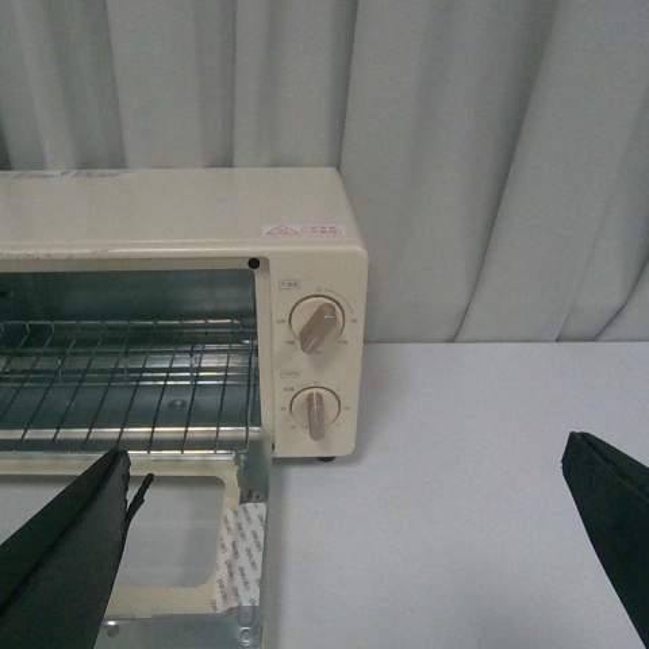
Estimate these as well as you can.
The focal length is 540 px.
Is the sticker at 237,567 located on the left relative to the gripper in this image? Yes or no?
yes
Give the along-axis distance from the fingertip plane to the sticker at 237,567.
around 0.140 meters
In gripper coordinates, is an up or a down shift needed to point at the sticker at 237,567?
down
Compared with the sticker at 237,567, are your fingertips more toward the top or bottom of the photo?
top
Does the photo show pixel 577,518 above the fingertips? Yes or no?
no
